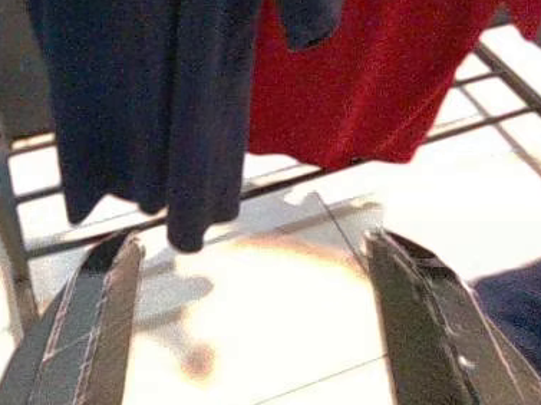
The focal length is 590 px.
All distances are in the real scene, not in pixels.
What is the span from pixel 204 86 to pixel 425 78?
1.104ft

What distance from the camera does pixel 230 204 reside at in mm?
724

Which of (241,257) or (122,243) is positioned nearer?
(122,243)

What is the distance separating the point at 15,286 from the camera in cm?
88.4

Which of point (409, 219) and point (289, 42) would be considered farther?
point (409, 219)

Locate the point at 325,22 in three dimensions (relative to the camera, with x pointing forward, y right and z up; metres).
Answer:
(0.464, 0.044, 0.145)

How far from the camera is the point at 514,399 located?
0.249 feet

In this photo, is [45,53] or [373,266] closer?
[373,266]

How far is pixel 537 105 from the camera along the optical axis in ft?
3.683

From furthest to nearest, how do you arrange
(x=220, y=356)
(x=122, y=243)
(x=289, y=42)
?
(x=220, y=356)
(x=289, y=42)
(x=122, y=243)

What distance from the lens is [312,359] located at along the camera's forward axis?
0.902 meters

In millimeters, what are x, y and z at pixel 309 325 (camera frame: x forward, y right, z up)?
(931, 57, -189)

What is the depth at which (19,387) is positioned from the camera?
7.0 centimetres

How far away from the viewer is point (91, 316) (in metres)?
0.080

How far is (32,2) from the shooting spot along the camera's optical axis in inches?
20.94

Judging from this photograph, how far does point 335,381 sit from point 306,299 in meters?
0.132

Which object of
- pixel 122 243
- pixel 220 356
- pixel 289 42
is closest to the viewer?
pixel 122 243

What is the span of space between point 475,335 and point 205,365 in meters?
0.830

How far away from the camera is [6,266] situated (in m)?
0.919

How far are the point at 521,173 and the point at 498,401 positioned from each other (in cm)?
119.1

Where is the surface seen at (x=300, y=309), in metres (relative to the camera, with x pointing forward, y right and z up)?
(0.944, 0.045, -0.168)

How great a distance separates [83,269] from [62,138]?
0.572m

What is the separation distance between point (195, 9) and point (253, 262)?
22.62 inches
